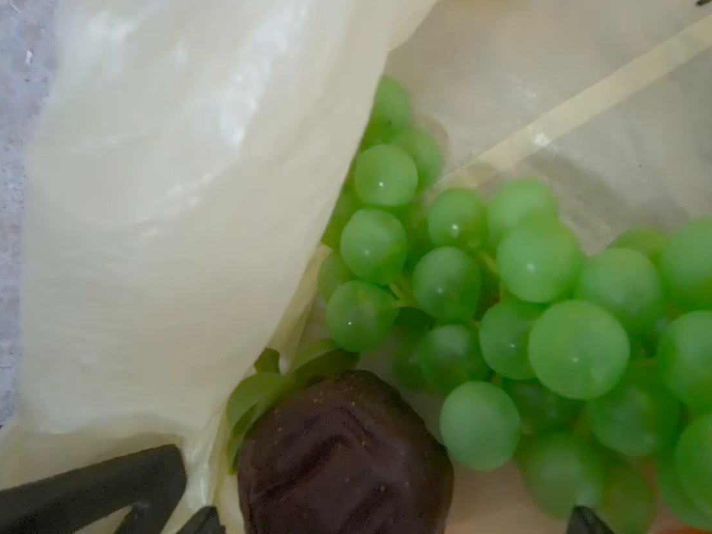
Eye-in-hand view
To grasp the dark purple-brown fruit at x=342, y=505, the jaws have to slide left.
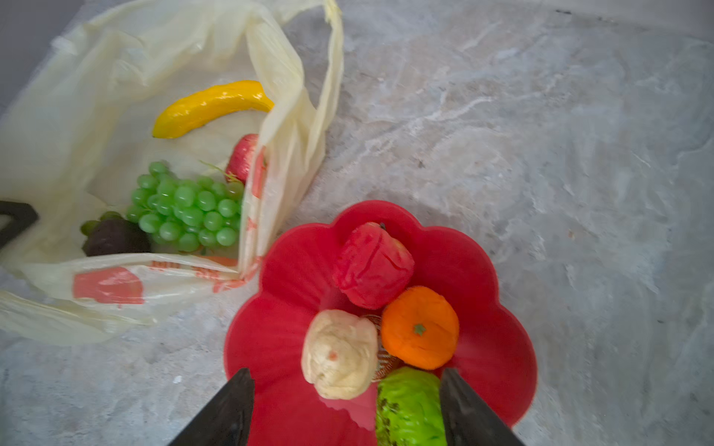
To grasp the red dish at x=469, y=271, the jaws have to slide right.
